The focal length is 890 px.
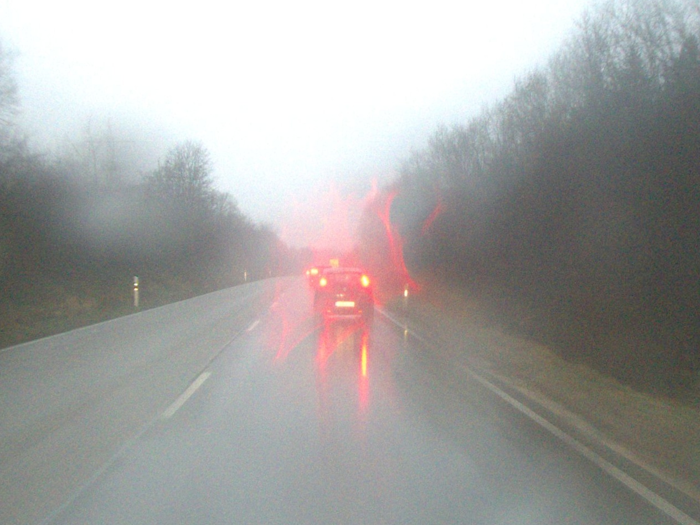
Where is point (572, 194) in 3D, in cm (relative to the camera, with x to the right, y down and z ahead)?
(746, -217, 3008)

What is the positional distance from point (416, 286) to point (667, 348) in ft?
42.1

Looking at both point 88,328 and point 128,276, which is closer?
point 88,328

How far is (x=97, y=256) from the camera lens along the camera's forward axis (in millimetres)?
42337

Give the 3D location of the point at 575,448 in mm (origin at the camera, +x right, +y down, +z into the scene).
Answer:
(2012, 1582, 8016)

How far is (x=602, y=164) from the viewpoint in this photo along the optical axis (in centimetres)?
2200

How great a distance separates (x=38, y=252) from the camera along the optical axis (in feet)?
112

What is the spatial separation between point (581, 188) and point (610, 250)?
9714 mm

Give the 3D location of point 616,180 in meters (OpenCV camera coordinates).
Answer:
(6.50, -1.91, 21.95)

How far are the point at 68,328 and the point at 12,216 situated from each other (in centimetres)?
1351

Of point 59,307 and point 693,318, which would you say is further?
point 59,307

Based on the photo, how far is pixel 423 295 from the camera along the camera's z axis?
31.1 m

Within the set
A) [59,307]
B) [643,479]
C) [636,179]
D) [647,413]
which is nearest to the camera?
[643,479]

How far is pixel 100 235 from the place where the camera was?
4153 cm

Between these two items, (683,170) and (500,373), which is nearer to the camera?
(500,373)

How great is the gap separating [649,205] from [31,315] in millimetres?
17271

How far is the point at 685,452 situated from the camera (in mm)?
7683

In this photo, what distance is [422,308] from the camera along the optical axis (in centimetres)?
3084

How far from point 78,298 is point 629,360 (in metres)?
19.5

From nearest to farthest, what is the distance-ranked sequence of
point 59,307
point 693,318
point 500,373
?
point 500,373 → point 693,318 → point 59,307

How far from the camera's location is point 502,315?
34.2m

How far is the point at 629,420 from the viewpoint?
924 cm

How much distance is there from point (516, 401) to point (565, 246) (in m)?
15.6
